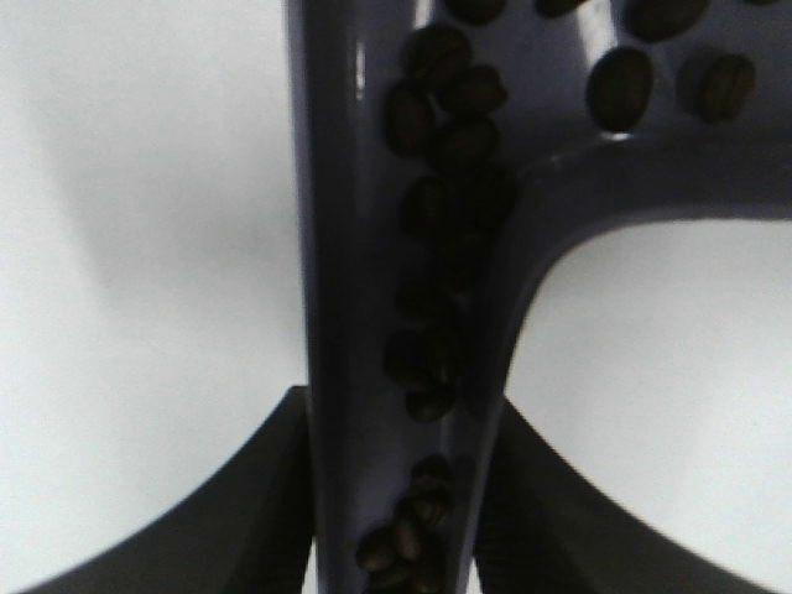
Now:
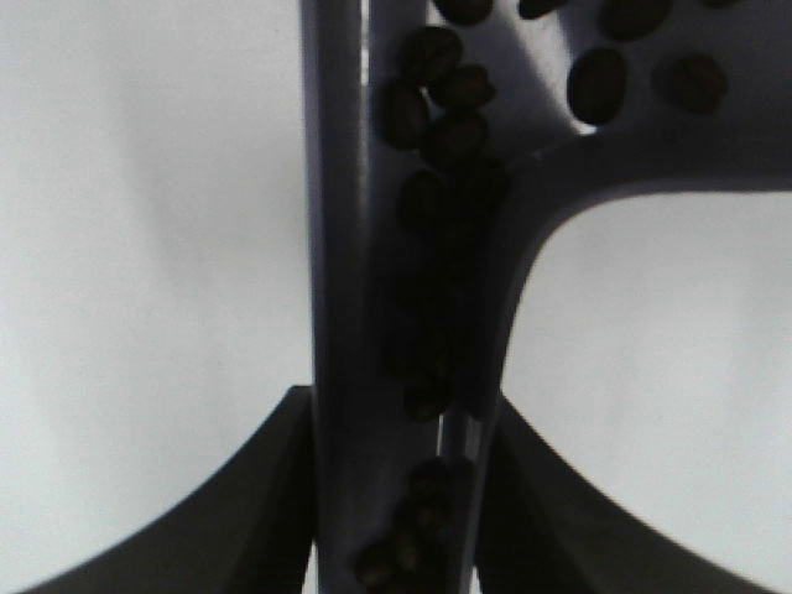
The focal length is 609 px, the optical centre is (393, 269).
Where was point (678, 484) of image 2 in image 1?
[741, 479]
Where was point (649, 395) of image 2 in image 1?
[718, 381]
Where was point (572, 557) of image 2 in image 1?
on the gripper
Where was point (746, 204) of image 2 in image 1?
out of view
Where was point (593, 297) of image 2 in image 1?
[663, 266]
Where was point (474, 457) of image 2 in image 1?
on the gripper
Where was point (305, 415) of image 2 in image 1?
on the gripper
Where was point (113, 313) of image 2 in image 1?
[85, 276]
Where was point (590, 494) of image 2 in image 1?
on the gripper
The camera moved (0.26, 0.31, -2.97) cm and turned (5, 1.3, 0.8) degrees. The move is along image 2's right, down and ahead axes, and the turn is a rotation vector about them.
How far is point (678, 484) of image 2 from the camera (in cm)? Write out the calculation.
Same point in image 1: (741, 479)
Lens distortion: small
With the camera's turn undone = (741, 479) rotated by (-5, -1.3, -0.8) degrees = (738, 532)
Shift in x = 738 - 678 = 60 px
Pixels from centre = 738 - 393 = 345 px
Depth = (focal length * move right - pixels from centre * move ahead) / shift = (609 * 0.26 - 345 * (-2.97)) / 60 = (158.34 - (-1024.65)) / 60 = 1182.99 / 60 = 19.7 cm
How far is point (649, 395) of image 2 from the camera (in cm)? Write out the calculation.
Same point in image 1: (718, 381)
Lens distortion: small
With the camera's turn undone = (718, 381) rotated by (-5, -1.3, -0.8) degrees = (709, 431)
Shift in x = 709 - 649 = 60 px
Pixels from centre = 709 - 393 = 316 px
Depth = (focal length * move right - pixels from centre * move ahead) / shift = (609 * 0.26 - 316 * (-2.97)) / 60 = (158.34 - (-938.52)) / 60 = 1096.86 / 60 = 18.3 cm
